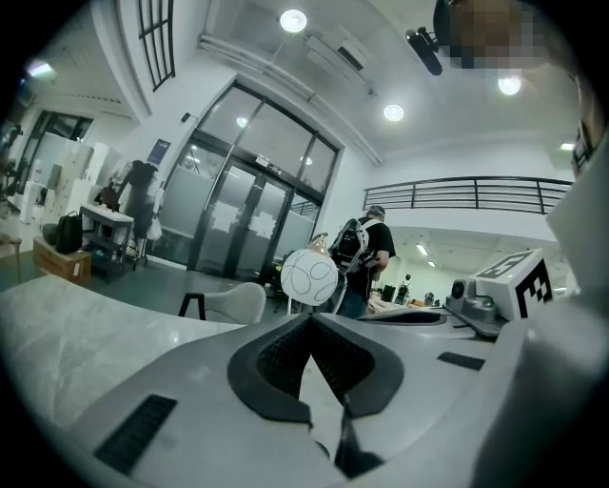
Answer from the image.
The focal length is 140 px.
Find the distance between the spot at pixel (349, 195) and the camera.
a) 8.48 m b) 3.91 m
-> b)
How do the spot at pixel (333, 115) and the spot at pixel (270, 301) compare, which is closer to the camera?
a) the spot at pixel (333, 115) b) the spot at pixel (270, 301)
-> b)
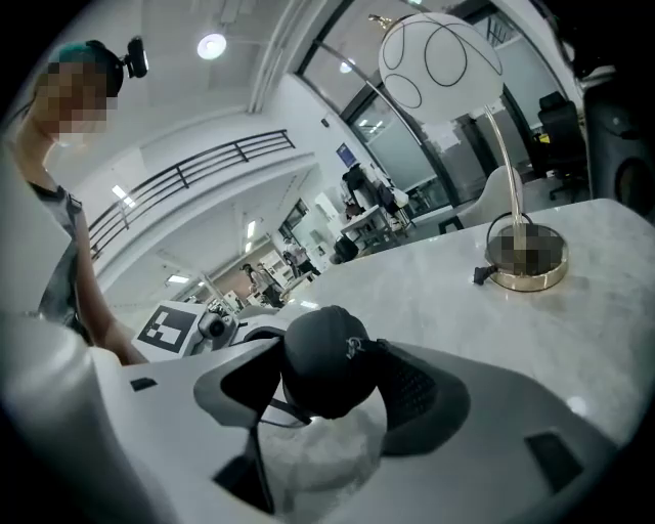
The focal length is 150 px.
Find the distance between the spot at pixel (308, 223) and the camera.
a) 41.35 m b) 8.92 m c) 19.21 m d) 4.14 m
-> d)
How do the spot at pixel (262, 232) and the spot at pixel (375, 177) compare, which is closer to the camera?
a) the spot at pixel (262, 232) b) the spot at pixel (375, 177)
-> b)
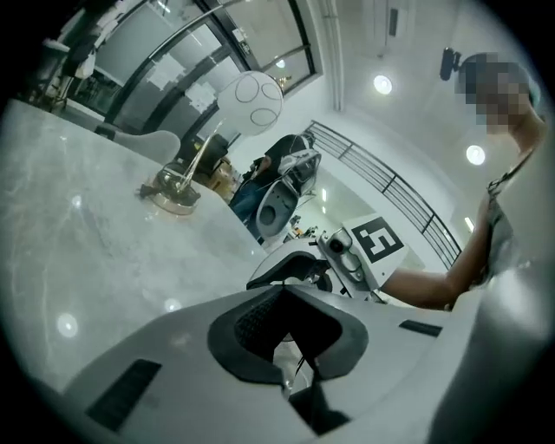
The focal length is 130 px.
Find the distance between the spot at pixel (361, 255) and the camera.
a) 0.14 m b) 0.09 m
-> a)
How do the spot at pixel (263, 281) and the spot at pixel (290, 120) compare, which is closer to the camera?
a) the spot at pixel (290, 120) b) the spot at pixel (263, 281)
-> b)
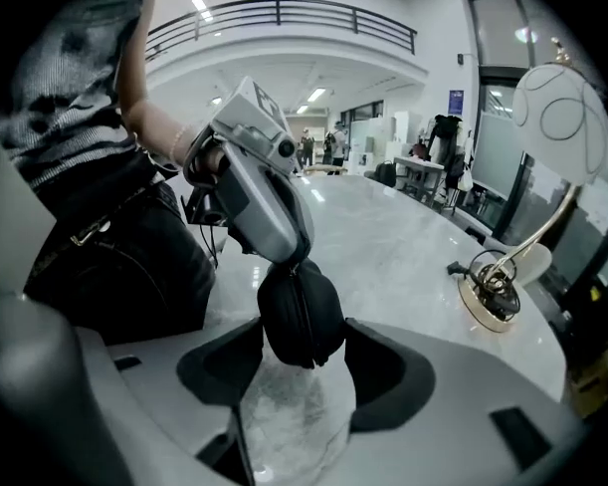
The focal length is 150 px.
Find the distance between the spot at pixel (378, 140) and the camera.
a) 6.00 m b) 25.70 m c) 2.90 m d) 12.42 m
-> c)
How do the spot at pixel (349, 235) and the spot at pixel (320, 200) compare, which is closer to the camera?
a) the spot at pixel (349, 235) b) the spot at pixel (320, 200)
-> a)
